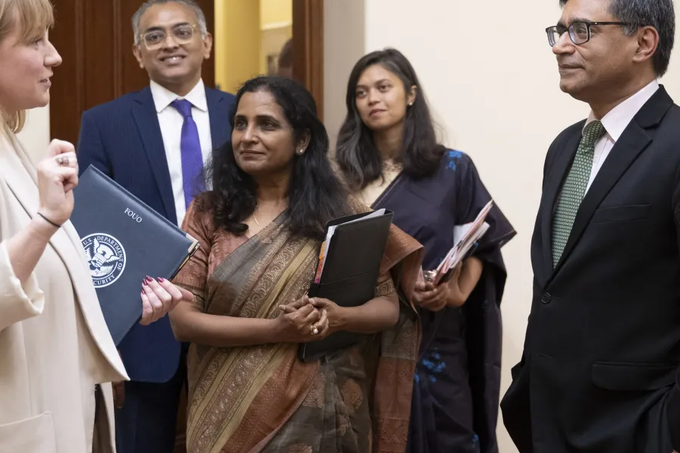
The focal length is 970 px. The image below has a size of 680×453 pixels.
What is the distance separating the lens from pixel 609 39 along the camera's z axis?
6.75ft

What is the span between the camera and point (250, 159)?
2612 mm

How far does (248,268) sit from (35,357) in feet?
3.15

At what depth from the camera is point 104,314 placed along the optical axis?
6.43 feet

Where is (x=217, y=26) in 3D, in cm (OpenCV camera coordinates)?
(-82, -134, 642)

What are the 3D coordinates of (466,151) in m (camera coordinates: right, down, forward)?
(0.48, -0.28, 3.68)

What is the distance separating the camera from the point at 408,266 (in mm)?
2828

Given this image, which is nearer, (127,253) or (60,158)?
(60,158)

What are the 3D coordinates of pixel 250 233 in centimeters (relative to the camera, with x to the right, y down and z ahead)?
(-24, 2, 258)

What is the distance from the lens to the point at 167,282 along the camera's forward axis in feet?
6.65

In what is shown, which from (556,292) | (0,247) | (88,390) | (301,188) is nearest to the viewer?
(0,247)

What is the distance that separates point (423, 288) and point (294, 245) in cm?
52

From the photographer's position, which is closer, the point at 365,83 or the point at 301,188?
the point at 301,188

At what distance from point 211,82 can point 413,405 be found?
1931 millimetres

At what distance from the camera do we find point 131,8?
394cm

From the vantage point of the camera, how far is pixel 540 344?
208 centimetres

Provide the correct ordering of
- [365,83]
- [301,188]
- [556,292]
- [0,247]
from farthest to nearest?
[365,83], [301,188], [556,292], [0,247]

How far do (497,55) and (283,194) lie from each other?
4.49ft

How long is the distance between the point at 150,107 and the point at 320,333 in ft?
3.45

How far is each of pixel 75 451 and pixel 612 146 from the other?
1268 mm

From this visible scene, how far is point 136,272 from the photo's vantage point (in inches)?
78.5

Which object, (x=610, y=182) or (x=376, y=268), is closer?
(x=610, y=182)

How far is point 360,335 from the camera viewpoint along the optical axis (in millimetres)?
2680
